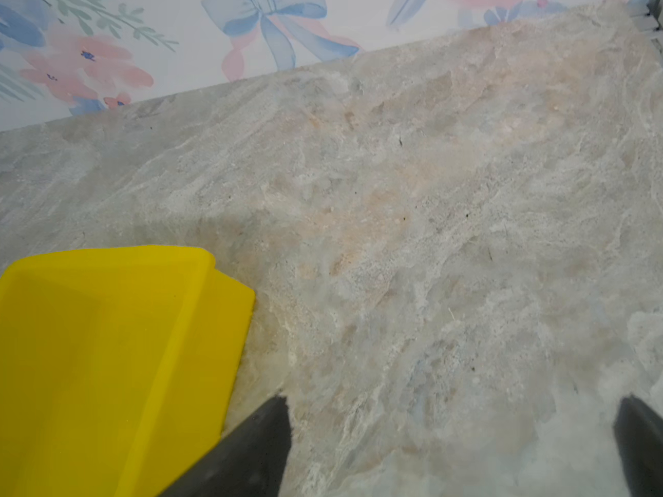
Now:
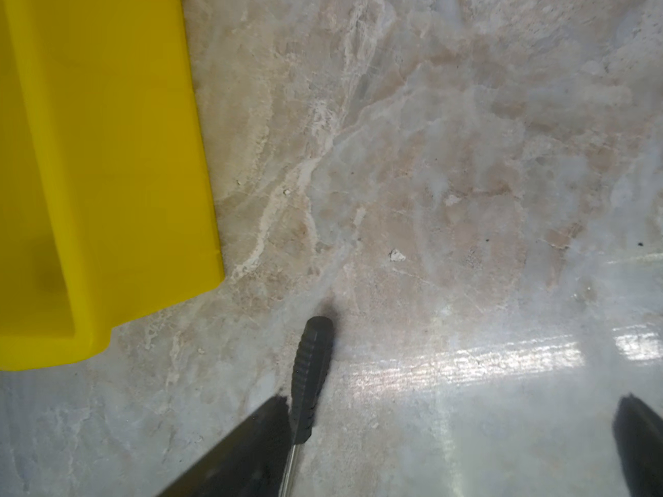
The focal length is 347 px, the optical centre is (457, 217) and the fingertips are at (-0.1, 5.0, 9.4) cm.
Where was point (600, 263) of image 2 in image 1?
out of view
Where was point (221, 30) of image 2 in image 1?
[259, 391]
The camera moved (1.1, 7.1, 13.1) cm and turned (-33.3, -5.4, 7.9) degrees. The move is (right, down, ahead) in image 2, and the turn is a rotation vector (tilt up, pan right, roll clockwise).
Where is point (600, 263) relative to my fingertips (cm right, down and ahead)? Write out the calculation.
Match in image 1: out of view, so can't triangulate
Depth ≈ 17.4 cm
Right of the camera = (x - centre x) · depth / focal length = (600 - 457) · 17.4 / 347 = 7.2 cm
Down from the camera = (y - centre y) · depth / focal length = (263 - 217) · 17.4 / 347 = 2.3 cm
From the fingertips = (right, down, depth) - fingertips = (7.2, 2.3, 17.4) - (-0.1, 5.0, 9.4) = (7.3, -2.7, 8.0) cm
If I closed now, would that point be between the fingertips? no
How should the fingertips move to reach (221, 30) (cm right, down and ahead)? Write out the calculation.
Match in image 1: (259, 391)
Lens distortion: small, but non-square pixels can throw off triangulation
Depth ≈ 19.9 cm
Right of the camera ≈ -13.5 cm
Down from the camera ≈ -10.1 cm
From the fingertips = (right, down, depth) - fingertips = (-13.5, -10.1, 19.9) - (-0.1, 5.0, 9.4) = (-13.4, -15.1, 10.5) cm
If I closed now, would that point be between the fingertips? no
